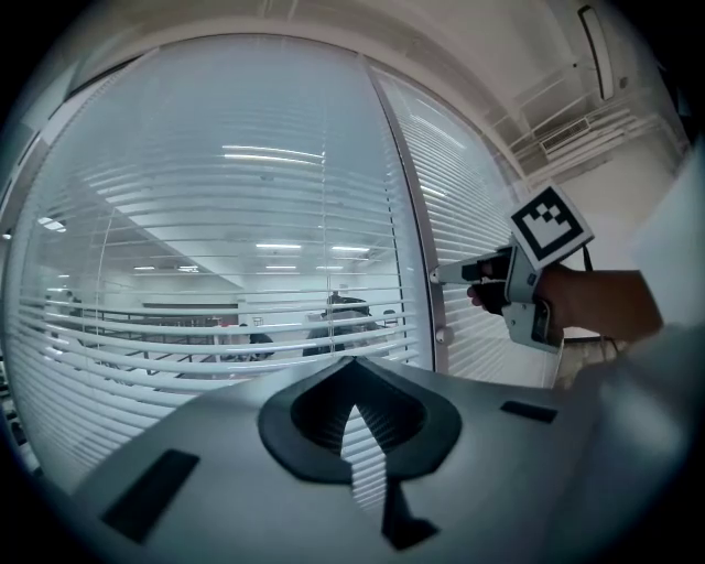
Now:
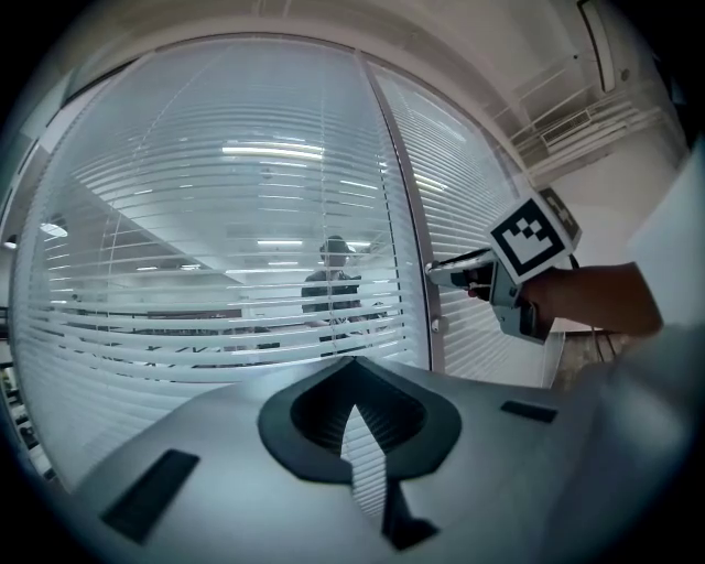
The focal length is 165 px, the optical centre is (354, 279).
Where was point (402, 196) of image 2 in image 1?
[406, 200]
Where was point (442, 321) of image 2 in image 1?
[446, 330]
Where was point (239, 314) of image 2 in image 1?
[236, 318]
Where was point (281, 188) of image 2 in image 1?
[281, 190]
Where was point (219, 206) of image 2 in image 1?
[217, 206]
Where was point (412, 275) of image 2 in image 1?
[414, 282]
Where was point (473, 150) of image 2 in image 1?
[474, 156]
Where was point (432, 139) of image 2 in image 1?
[434, 144]
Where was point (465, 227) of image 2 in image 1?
[467, 233]
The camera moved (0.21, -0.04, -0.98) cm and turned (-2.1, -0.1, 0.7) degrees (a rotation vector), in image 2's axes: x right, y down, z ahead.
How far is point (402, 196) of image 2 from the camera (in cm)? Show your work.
Match in image 1: (406, 200)
Lens distortion: too large to triangulate
Depth by eye ≈ 28.7 cm
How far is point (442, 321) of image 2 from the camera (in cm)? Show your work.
Match in image 1: (446, 330)
Lens distortion: too large to triangulate
Depth by eye ≈ 25.2 cm
